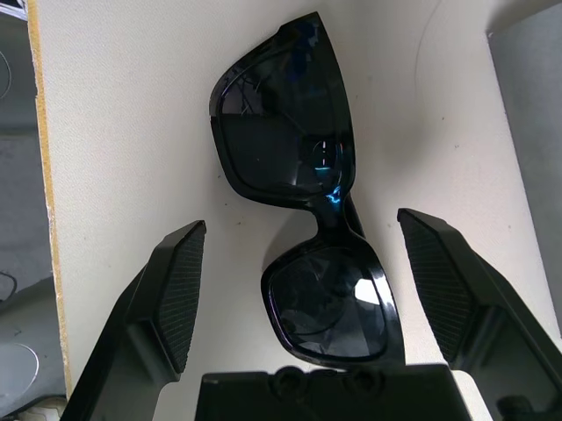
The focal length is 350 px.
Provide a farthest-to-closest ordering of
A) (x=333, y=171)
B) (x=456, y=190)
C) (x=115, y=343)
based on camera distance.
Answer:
1. (x=456, y=190)
2. (x=333, y=171)
3. (x=115, y=343)

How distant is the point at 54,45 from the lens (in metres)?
0.14

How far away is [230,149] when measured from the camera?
14.5cm

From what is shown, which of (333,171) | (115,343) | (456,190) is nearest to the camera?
(115,343)

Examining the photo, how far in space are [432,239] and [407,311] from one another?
82mm

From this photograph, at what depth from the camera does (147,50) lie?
146 mm

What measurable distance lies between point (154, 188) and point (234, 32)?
7.6 cm

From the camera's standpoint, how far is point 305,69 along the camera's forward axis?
0.13m

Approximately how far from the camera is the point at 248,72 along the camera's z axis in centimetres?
13.7

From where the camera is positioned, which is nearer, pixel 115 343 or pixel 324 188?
pixel 115 343

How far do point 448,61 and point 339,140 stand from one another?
7.0 centimetres

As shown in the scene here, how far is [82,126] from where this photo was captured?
149 millimetres

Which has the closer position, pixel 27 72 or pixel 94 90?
pixel 94 90

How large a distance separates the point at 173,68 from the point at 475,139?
140mm

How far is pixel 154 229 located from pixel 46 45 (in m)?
0.09

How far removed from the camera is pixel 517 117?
0.15 meters

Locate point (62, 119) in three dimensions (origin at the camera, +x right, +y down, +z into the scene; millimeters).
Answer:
(-93, -39, 148)

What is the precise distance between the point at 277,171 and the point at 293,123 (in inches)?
0.79

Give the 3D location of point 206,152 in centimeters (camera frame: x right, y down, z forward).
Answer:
(-3.1, -2.6, 15.3)

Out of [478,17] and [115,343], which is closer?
[115,343]

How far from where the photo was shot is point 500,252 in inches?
6.55

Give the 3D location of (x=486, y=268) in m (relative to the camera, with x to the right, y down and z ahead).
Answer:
(0.052, 0.015, 0.084)

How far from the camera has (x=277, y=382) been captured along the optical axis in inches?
2.40
